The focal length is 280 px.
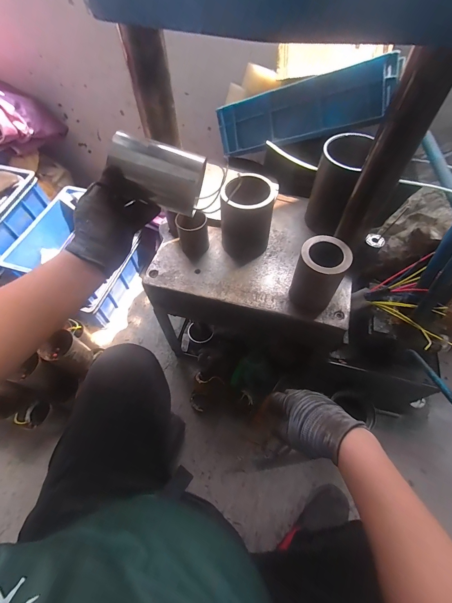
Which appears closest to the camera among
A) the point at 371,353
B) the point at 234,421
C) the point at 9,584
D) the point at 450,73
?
the point at 9,584

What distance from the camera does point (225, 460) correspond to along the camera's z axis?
841mm

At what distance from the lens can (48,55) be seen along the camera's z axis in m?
0.980

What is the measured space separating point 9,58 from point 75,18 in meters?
0.318

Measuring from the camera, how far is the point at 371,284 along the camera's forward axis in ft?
2.454

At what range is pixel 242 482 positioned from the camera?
2.677 ft

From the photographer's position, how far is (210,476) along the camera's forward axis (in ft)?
2.702

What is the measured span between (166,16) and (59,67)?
39.04 inches

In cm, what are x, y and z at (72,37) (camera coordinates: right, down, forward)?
(-50.9, -87.4, 93.4)

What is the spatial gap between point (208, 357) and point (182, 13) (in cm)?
78.6

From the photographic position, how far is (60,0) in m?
0.859

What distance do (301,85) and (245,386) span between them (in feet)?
2.690

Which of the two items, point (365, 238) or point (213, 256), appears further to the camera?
point (213, 256)

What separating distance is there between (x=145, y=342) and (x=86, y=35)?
1049 millimetres

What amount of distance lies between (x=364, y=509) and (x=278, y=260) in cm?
48.0

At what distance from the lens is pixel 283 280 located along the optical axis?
0.636 metres

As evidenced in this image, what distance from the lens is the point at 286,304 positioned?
60.0 cm

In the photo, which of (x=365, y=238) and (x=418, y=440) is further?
(x=418, y=440)

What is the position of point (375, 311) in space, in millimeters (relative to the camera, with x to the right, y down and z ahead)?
(361, 25, 679)

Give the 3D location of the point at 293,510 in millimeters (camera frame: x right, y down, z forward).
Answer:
(189, 583, 785)

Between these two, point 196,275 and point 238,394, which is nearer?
point 196,275

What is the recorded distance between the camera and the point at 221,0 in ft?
0.963

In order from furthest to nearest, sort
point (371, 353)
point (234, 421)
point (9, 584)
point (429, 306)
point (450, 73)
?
point (234, 421), point (371, 353), point (429, 306), point (450, 73), point (9, 584)
